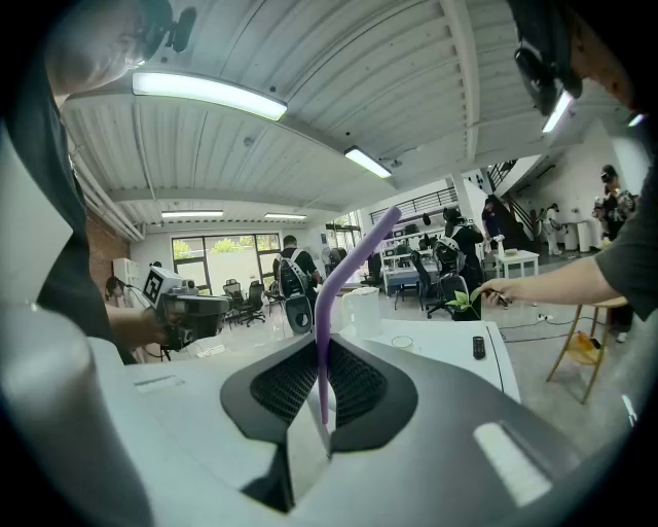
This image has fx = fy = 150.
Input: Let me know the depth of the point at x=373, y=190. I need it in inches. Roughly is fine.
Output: 157 in.
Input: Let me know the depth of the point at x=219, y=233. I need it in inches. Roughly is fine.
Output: 169 in.
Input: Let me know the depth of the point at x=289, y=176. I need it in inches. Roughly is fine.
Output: 104 in.
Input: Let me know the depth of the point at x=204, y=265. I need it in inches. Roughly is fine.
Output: 157 in.
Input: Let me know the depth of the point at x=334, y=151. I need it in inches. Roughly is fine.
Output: 75 in.
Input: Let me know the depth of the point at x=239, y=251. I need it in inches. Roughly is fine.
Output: 187 in.
